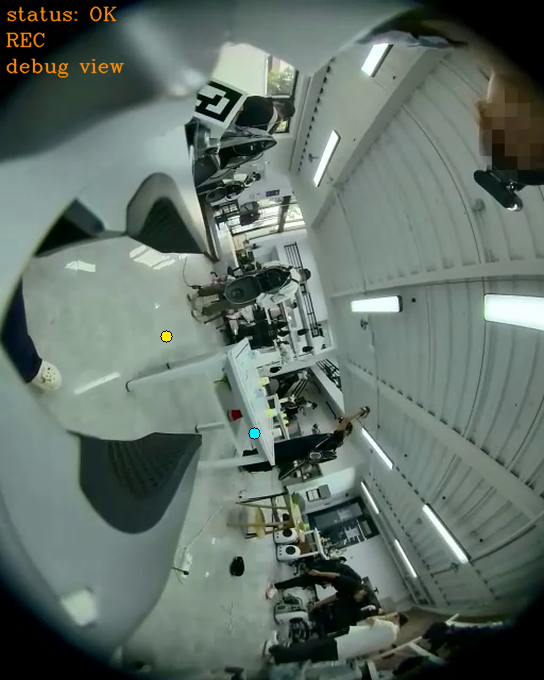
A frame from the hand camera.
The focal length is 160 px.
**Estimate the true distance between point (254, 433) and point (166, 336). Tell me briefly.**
1.25 m

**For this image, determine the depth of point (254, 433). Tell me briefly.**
Roughly 0.86 m.

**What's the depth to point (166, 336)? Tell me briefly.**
Around 1.40 m.

